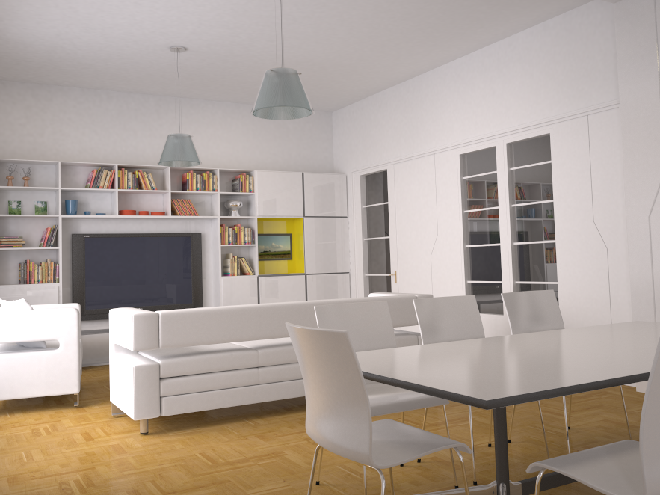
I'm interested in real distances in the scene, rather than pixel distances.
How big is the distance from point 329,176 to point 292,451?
20.0 feet

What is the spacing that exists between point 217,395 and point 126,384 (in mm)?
647

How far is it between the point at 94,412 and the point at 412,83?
5.47 metres

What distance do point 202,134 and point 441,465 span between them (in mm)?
6610

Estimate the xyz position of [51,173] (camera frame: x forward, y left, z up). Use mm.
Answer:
(8185, 3449, 921)

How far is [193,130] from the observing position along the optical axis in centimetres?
919

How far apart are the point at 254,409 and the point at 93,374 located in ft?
9.36

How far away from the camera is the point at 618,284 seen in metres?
5.90

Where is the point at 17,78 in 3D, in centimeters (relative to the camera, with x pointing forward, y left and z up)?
(798, 379, 204)

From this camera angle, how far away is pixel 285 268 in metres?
9.71

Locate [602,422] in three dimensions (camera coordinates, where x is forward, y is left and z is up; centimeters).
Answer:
(460, -187, -120)

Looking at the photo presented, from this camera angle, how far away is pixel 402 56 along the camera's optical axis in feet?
24.8

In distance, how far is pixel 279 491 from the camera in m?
3.43

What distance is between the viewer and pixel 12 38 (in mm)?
6585

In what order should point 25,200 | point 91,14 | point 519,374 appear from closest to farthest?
1. point 519,374
2. point 91,14
3. point 25,200

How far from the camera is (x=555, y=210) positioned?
650cm

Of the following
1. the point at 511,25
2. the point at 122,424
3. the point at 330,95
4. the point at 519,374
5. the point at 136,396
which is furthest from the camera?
the point at 330,95

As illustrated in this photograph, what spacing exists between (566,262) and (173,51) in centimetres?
461

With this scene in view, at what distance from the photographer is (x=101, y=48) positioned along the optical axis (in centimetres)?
698

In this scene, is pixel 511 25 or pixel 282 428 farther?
pixel 511 25

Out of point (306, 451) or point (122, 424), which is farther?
point (122, 424)

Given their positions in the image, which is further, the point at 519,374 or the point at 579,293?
the point at 579,293

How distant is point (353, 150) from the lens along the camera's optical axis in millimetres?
9756
